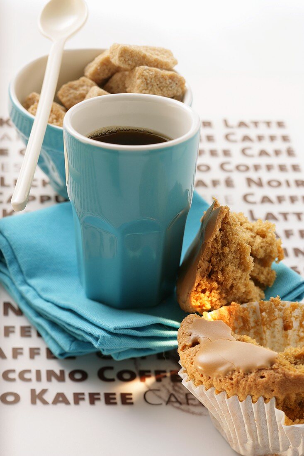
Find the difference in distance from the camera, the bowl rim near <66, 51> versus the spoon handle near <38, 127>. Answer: 0.077 m
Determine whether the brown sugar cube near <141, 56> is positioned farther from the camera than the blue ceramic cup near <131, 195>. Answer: yes
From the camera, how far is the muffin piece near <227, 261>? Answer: 0.449 m
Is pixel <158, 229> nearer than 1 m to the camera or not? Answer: yes
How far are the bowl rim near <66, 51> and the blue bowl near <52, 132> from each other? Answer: 0.073 m
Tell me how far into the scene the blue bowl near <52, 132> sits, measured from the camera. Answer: 0.498 m
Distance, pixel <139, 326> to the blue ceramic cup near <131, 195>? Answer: 0.067 m
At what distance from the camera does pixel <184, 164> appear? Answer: 0.435 m
